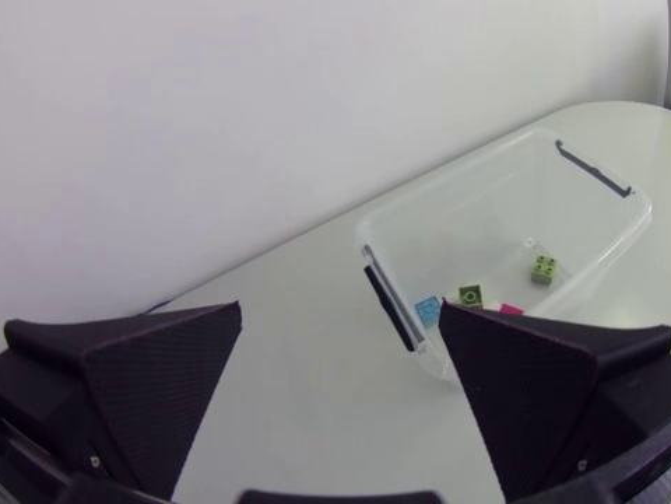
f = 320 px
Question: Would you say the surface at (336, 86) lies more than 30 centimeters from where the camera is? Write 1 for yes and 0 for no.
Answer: 1

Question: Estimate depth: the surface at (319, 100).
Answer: 47.6 centimeters

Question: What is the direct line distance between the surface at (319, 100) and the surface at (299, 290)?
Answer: 32.0 centimeters

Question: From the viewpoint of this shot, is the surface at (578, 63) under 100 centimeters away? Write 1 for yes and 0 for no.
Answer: 1

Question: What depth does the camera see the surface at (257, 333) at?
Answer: 50.3 centimeters

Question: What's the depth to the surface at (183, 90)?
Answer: 40.0 centimeters

